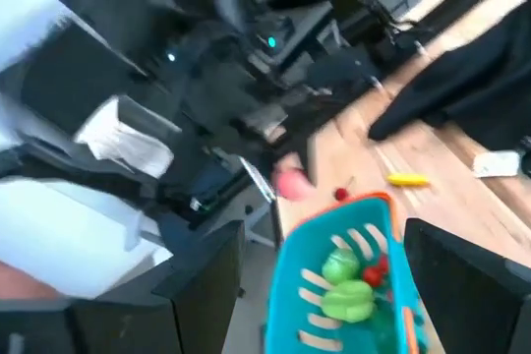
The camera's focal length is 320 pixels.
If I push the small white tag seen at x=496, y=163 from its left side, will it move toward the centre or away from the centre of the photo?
away from the centre
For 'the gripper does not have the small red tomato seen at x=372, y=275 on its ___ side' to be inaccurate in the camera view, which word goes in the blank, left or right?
right
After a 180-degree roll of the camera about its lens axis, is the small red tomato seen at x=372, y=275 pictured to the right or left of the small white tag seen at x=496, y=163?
right
